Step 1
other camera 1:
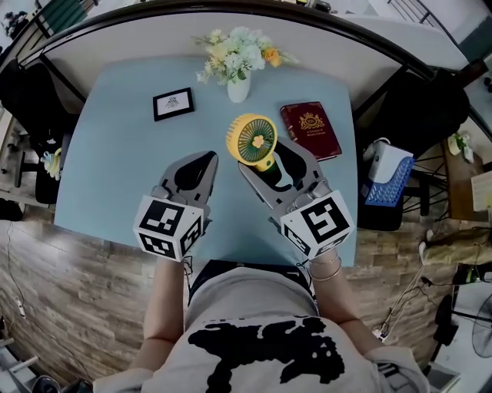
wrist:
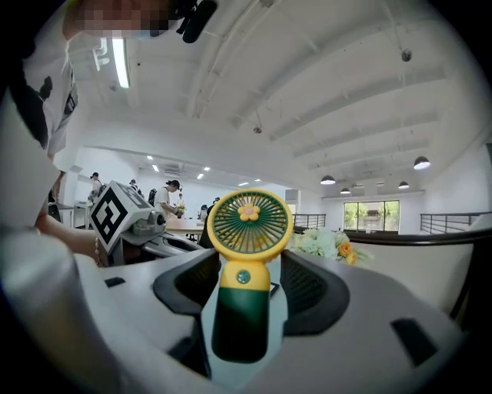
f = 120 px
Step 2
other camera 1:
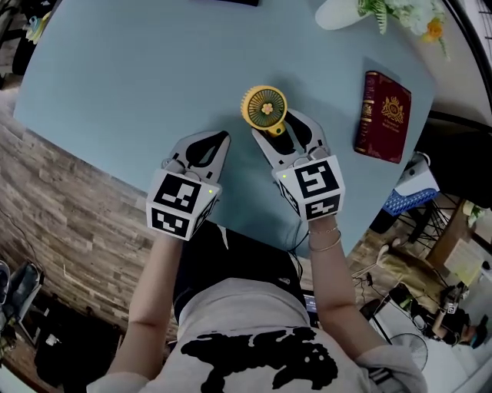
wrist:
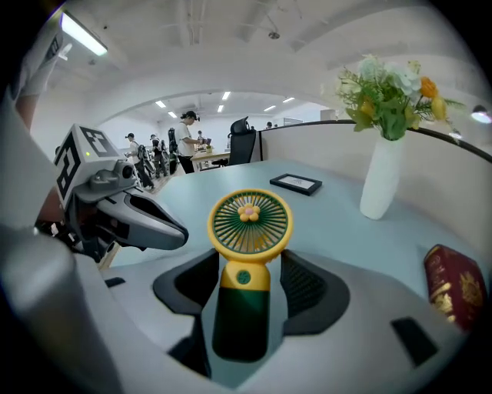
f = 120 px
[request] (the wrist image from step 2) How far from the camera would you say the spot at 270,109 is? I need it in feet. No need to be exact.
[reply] Approx. 15 ft
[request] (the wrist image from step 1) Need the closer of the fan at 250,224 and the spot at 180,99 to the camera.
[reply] The fan at 250,224
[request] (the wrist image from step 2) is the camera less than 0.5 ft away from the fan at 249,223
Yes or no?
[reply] Yes
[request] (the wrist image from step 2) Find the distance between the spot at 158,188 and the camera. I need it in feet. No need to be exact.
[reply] Approx. 9 ft
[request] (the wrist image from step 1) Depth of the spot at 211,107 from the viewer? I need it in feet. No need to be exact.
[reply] Approx. 8 ft
